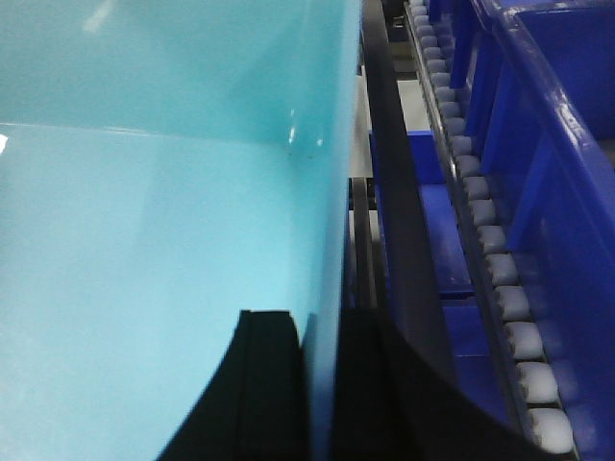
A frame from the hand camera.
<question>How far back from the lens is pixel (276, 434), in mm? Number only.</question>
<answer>73</answer>
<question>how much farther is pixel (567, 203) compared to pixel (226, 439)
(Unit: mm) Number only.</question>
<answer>258</answer>
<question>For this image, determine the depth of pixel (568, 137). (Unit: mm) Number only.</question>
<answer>296</answer>
